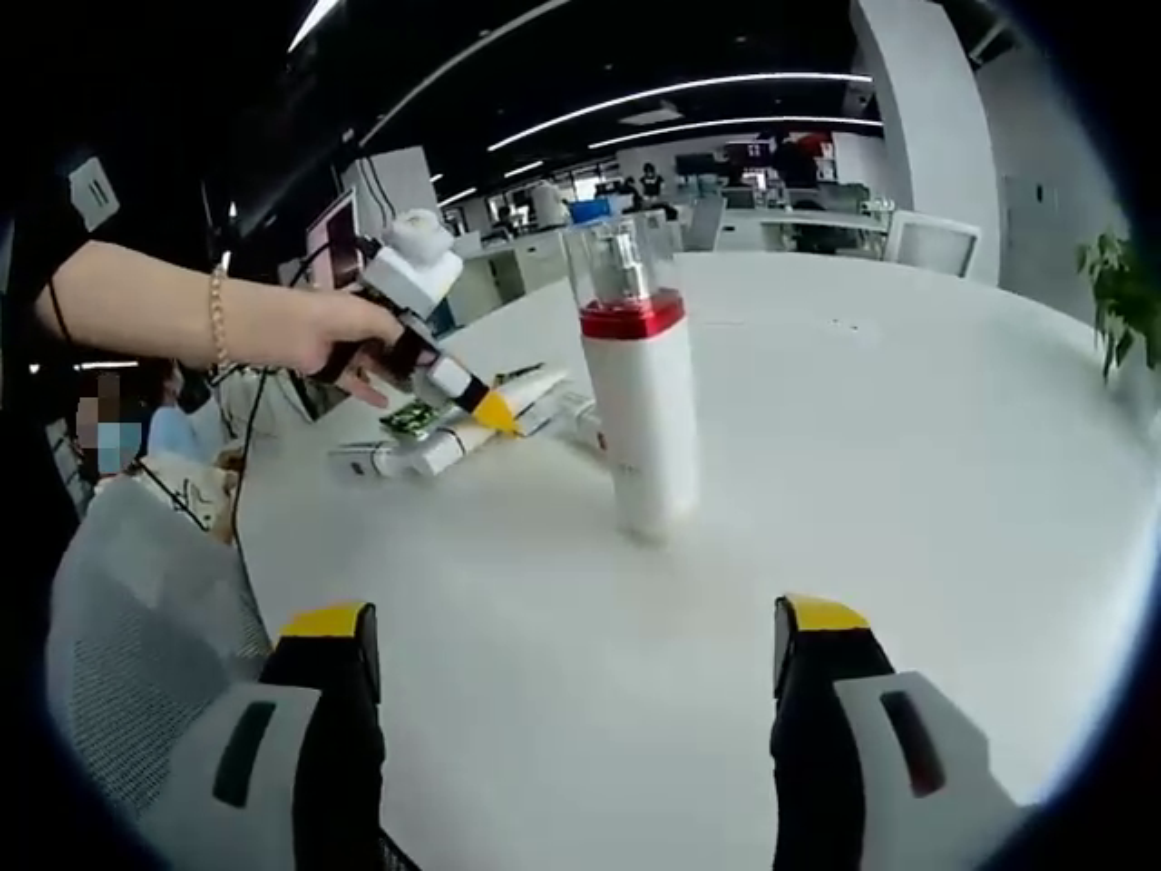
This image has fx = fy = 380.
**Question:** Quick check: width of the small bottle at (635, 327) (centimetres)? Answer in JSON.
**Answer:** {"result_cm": 4.4}

